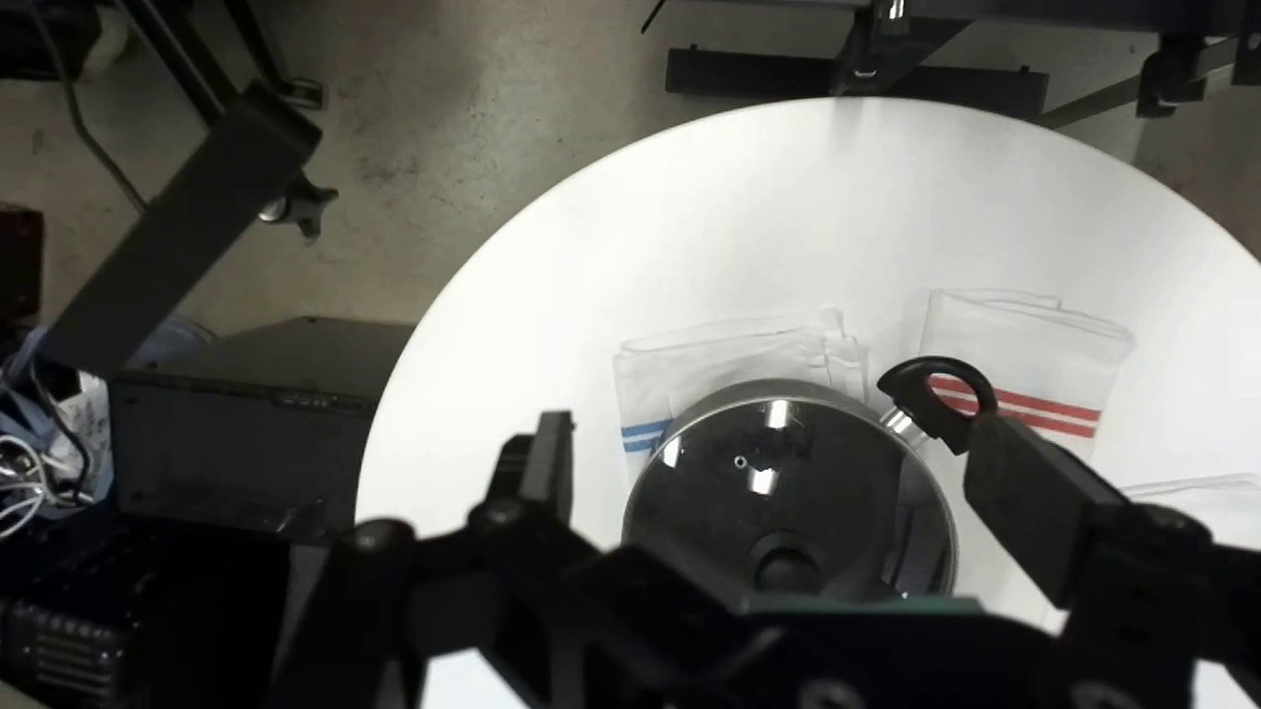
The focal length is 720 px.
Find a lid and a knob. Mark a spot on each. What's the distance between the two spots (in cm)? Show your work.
Lid: at (807, 457), depth ≈ 54.1 cm
Knob: at (788, 568), depth ≈ 50.3 cm
Gap in the image plane ≈ 7.6 cm
Depth gap = 54.1 - 50.3 = 3.8 cm
Straight-line distance = √(gap in the image plane² + depth gap²) = √(7.6² + 3.8²) = 8.5 cm
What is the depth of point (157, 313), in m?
0.35
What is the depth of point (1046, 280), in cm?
59.3
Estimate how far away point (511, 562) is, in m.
0.10
